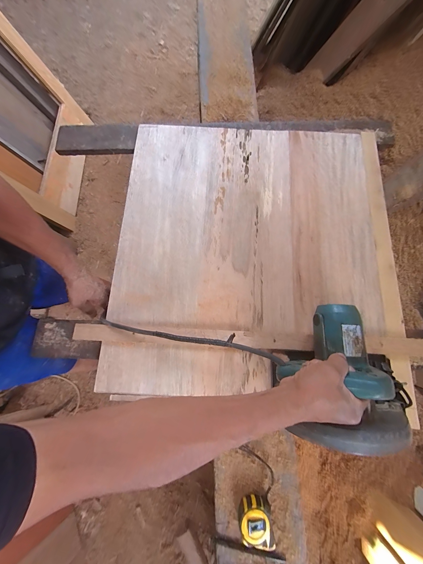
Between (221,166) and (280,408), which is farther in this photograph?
(221,166)

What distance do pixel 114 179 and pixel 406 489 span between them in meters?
1.892

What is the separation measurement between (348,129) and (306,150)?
0.176m

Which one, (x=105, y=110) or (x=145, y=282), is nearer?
(x=145, y=282)

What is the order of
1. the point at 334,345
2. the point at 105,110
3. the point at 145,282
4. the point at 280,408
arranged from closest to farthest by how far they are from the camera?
1. the point at 280,408
2. the point at 334,345
3. the point at 145,282
4. the point at 105,110

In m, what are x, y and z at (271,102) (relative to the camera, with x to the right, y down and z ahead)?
(0.353, -1.046, 1.201)

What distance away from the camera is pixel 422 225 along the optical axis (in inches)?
27.13

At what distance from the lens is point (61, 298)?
0.706 m

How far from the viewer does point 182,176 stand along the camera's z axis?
552 mm

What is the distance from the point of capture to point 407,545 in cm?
64.1

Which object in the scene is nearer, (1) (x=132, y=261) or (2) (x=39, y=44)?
(1) (x=132, y=261)

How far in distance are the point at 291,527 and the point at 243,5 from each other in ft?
4.771

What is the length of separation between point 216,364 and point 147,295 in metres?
0.214

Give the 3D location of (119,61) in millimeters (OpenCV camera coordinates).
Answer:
(-656, -1590, 1519)

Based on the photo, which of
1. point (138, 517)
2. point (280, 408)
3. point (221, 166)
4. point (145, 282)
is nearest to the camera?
point (280, 408)

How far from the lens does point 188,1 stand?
1497 millimetres

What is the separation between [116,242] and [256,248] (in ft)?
3.362

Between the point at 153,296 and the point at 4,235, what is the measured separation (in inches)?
11.18

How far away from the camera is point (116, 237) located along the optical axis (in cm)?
128.8

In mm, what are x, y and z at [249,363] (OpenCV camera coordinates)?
(82, 170, 466)

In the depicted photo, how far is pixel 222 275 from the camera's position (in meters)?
0.504

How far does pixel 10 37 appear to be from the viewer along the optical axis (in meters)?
0.962

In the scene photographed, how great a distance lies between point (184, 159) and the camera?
1.848 feet
